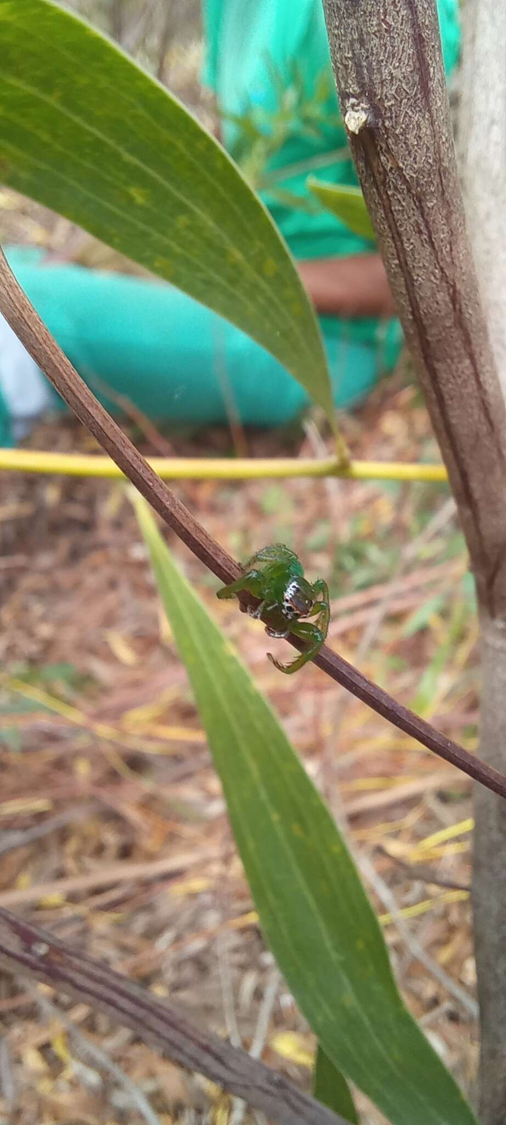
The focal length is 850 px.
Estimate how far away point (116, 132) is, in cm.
9.5
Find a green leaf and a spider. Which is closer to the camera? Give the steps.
Green leaf: pixel (346, 206), depth ≈ 11.5 cm
Spider: pixel (285, 600), depth ≈ 9.0 cm
Comparison: 9.0 < 11.5
Closer to the camera: spider
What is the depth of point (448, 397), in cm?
9.4
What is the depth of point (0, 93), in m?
0.091
